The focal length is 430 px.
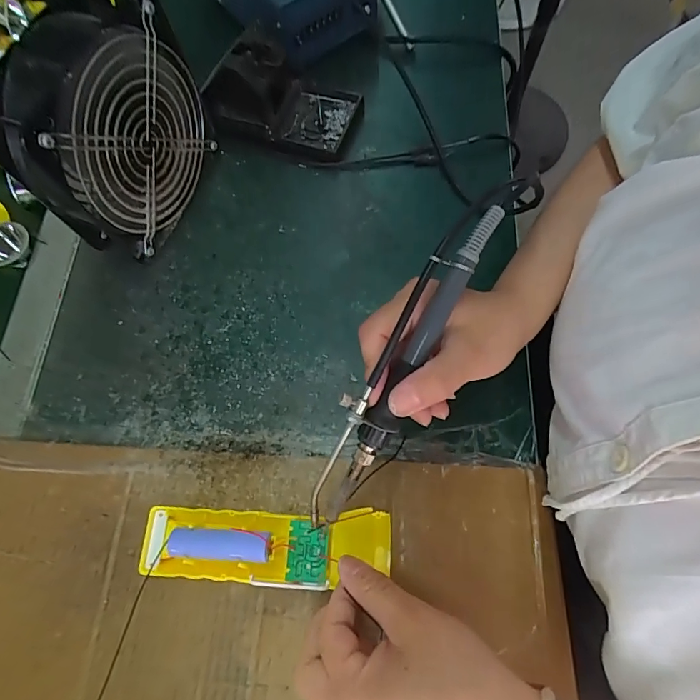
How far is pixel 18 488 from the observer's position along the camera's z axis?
305mm

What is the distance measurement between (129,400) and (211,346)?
0.073 meters

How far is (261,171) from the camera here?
1.278ft

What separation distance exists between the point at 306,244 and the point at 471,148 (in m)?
0.172

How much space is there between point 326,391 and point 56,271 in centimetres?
24.8

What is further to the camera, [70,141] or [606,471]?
[70,141]

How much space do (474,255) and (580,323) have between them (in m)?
0.071

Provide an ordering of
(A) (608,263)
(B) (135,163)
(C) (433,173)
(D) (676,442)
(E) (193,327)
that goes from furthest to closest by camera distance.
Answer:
(C) (433,173)
(E) (193,327)
(B) (135,163)
(A) (608,263)
(D) (676,442)

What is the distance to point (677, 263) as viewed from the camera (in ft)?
0.638

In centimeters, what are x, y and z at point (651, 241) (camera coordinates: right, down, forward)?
(14.5, -5.3, 20.8)

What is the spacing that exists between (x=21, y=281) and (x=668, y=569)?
46.8 cm

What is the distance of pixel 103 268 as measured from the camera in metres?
0.361

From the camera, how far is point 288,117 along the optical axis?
1.283 feet

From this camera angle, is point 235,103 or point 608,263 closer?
point 608,263

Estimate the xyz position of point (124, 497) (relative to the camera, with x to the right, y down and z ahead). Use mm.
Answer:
(-159, 104, 305)

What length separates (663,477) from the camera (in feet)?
0.603

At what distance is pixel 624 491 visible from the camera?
19.7cm

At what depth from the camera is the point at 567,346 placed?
0.246 metres

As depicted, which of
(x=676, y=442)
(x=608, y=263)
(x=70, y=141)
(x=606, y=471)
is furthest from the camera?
(x=70, y=141)

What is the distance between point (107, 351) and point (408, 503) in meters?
0.261

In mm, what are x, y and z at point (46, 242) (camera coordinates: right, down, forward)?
(-260, -92, 370)

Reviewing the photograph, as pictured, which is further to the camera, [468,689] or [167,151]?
[167,151]

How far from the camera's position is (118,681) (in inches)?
10.60
